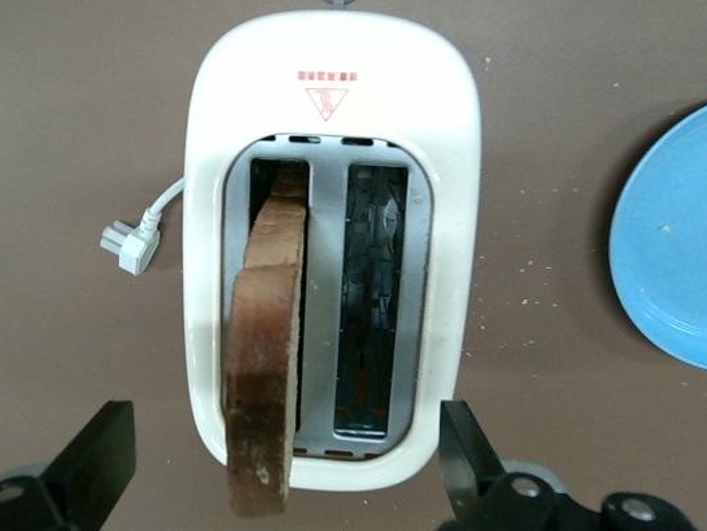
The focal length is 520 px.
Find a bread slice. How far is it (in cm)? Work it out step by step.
Position in the image: (261, 380)
Edges: (227, 340), (296, 343)
Size in the image = √((296 − 227)² + (343 − 340)²) = 69 px
Physical size ≈ 2.2 cm
Distance from the camera = focal length × physical size / size in the image = 520 × 2.2 / 69 = 16.6 cm
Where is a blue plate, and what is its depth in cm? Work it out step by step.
Position in the image: (678, 230)
Edges: (676, 125), (676, 357)
Size in the image = 357 − 125 = 232 px
Physical size ≈ 16.3 cm
Distance from the camera = focal length × physical size / size in the image = 520 × 16.3 / 232 = 36.5 cm
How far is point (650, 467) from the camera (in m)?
0.408
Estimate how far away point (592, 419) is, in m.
0.402
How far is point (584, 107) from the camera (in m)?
0.355
